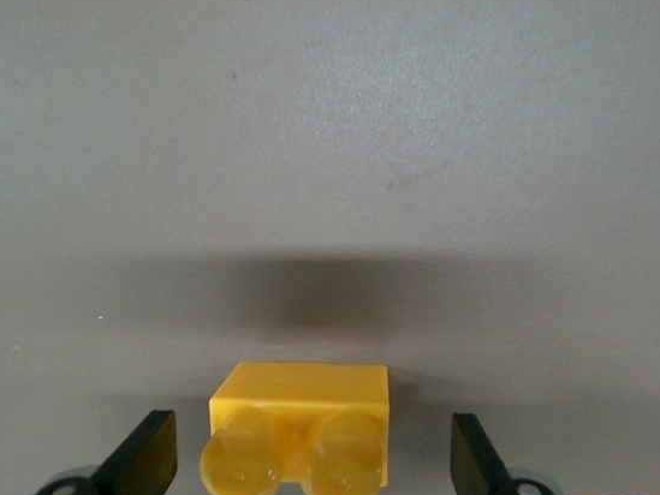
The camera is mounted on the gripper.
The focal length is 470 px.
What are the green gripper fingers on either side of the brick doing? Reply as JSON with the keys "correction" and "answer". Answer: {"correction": "The gripper fingers are black, not green.", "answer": "They are open, with one on each side of the brick and not touching it."}
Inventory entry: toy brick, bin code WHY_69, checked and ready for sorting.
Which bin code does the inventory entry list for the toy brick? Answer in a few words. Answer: Bin code WHY_69
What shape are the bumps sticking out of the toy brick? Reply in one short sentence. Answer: The bumps are round, like short cylinders.
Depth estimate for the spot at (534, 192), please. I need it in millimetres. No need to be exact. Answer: The camera is separated from the spot at (534, 192) by 176 millimetres.
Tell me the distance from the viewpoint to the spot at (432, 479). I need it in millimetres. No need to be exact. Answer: By my estimate, the spot at (432, 479) is 194 millimetres from the camera.
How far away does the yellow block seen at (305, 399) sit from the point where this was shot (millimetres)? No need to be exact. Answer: Seen from the camera, the yellow block seen at (305, 399) lies at a depth of 163 millimetres.
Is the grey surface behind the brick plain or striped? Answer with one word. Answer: Plain
